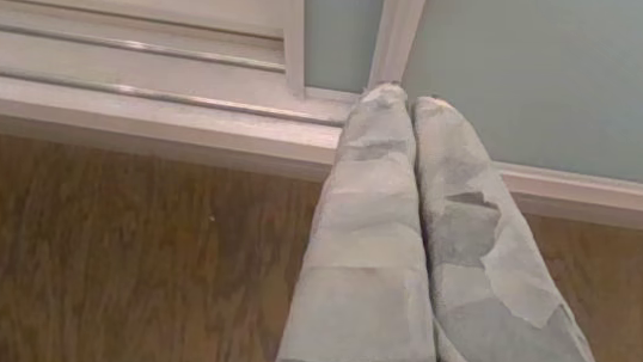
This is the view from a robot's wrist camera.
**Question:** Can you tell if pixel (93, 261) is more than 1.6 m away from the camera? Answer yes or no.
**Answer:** No

